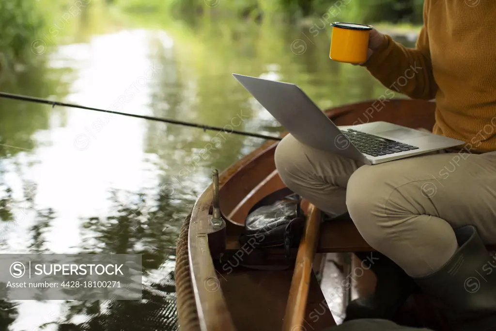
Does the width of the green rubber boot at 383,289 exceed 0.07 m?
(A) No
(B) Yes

(B)

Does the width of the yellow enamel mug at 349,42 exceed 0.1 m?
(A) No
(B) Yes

(A)

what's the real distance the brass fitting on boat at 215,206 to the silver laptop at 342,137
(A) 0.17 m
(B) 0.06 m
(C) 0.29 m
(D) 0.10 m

(C)

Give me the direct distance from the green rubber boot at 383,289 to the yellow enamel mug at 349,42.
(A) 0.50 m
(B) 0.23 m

(A)

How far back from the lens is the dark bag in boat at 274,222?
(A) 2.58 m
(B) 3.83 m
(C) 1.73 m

(C)

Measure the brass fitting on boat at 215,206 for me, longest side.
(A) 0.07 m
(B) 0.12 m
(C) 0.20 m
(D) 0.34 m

(B)

